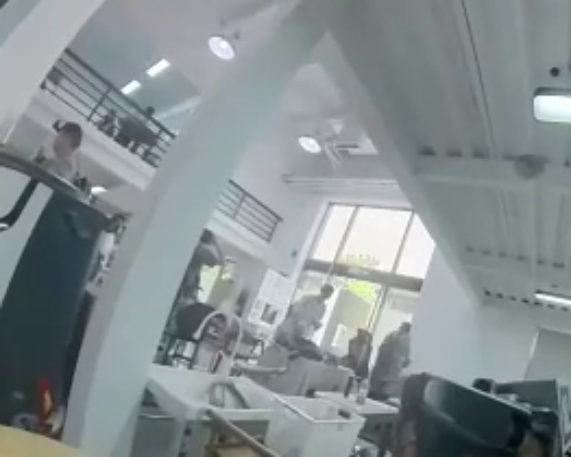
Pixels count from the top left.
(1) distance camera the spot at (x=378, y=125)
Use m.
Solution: 2.19 meters
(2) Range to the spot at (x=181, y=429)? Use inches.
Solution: 40 inches
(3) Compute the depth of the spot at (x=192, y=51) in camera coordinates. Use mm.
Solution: 6439 millimeters
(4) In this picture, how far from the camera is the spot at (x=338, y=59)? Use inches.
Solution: 73 inches
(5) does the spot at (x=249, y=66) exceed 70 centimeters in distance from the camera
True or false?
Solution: true
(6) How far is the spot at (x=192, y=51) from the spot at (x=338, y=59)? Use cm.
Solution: 553 centimeters
